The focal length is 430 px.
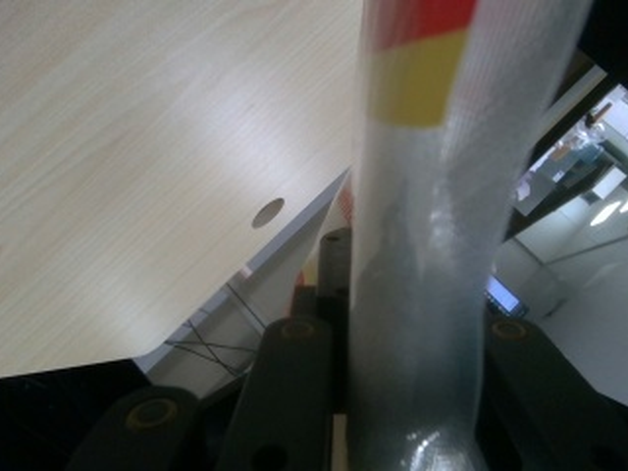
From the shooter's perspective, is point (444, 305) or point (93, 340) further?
point (93, 340)

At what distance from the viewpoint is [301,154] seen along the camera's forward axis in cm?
45.6

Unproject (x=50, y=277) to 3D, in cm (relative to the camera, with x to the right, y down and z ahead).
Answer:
(-19.8, 3.2, 33.1)

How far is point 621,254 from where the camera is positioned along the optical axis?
3.34 metres

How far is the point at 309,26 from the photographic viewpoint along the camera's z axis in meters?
0.30

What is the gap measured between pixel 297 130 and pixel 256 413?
1.206 ft

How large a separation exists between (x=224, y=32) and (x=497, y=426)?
250 mm

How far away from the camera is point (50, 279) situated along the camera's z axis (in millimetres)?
332

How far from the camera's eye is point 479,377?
0.228 ft

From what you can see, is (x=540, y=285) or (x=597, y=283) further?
(x=540, y=285)

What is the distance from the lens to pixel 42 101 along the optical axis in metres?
0.21

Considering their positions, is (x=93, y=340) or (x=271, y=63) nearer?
(x=271, y=63)

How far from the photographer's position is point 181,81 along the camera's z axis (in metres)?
0.26

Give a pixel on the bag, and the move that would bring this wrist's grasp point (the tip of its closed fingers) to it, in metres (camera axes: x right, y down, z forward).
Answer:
[434,244], offset (0.004, -0.005, -0.044)

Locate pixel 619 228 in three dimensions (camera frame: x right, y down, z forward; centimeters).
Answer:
(246.5, -5.5, 328.2)

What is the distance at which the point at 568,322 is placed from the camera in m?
3.18

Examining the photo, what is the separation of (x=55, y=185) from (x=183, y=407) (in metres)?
0.24
